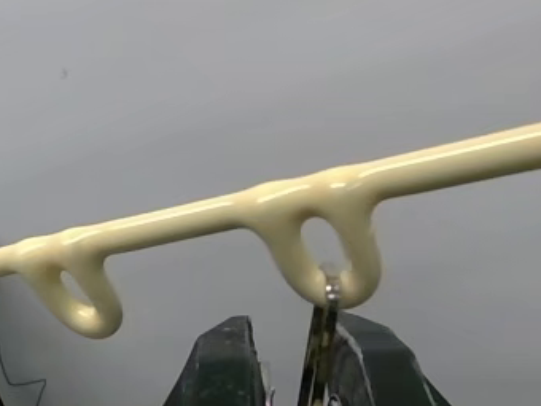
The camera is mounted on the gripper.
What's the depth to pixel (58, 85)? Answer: around 80.3 cm
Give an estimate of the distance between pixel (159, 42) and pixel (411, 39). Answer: around 28.4 cm
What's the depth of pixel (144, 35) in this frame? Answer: around 74.4 cm
